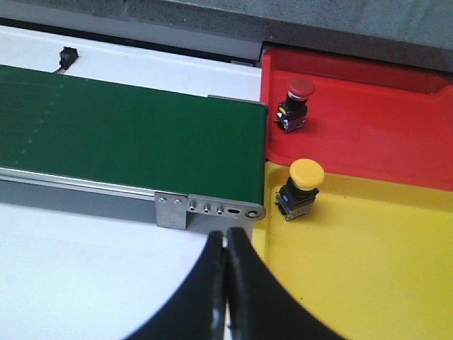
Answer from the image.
Project the centers of the small red button located at (301, 86) and the black plug onto the image's horizontal axis. Which end of the resulting interval, left or right, comes from the black plug?
A: right
B: left
-> B
Suppose the gripper picks items starting from the bottom of the frame and working up. Which of the yellow button located at (306, 171) or the black plug does it pick second?
A: the yellow button
B: the black plug
-> B
Turn the image a quarter turn anticlockwise: which of the yellow button located at (306, 171) or the small red button located at (301, 86) is then nearer the right-hand edge?
A: the small red button
B: the yellow button
-> B
If the image were rotated 90 degrees counterclockwise, would the small red button located at (301, 86) be below or above the black plug?
A: above
B: below
-> A
If this photo were converted to a disparity image with closer points shown lighter, which would be lighter, the yellow button located at (306, 171) or the black plug?
A: the black plug
B: the yellow button
-> B
